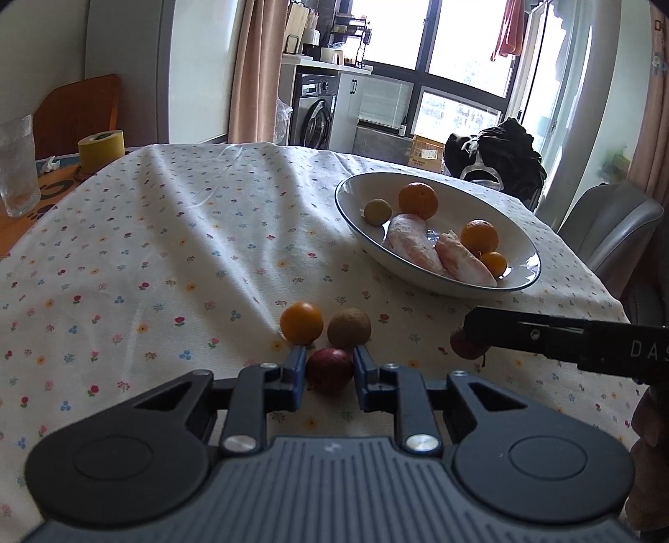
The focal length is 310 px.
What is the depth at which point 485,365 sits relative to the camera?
0.189 m

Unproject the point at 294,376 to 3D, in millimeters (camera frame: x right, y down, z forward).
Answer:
(-12, 34, 104)

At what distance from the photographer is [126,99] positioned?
730 mm

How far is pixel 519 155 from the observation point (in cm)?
98.7

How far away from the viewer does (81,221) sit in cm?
24.1

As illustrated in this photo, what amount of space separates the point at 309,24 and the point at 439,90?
48.49 inches

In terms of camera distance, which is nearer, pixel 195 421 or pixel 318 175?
pixel 195 421

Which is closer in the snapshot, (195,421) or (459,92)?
(195,421)

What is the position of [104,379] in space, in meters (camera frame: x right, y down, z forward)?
(-0.128, 0.057, 0.135)

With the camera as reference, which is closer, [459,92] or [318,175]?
[318,175]

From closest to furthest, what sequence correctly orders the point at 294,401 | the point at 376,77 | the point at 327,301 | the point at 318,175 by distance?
the point at 294,401 → the point at 327,301 → the point at 318,175 → the point at 376,77

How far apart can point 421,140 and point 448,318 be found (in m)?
2.468

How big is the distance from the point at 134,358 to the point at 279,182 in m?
0.268

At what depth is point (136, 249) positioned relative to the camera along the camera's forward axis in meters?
0.225

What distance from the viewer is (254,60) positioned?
3.092ft

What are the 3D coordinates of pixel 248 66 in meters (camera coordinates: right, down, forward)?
(-0.314, -0.809, 0.951)

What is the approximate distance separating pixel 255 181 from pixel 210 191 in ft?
0.194

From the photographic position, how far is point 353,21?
202.5cm

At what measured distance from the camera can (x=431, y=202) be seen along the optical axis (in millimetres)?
309

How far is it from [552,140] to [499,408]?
1660 mm

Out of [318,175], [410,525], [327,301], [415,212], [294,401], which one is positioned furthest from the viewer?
[318,175]

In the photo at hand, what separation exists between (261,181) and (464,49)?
2663 millimetres

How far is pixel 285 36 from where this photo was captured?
4.122 feet
